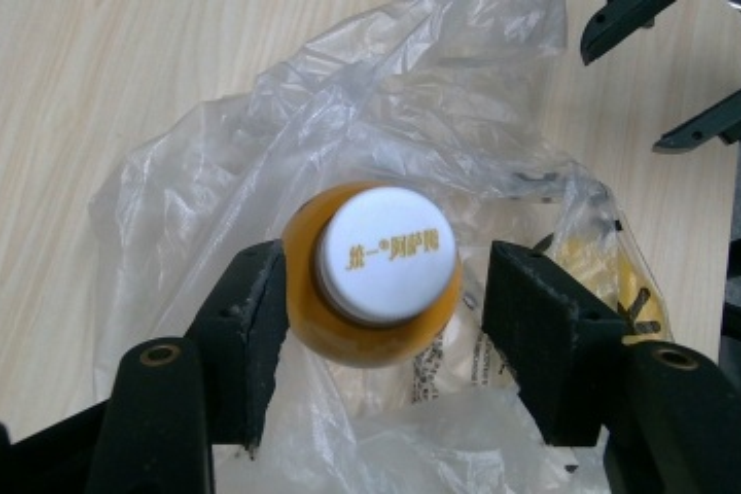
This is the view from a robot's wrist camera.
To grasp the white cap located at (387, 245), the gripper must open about 2.7 cm.
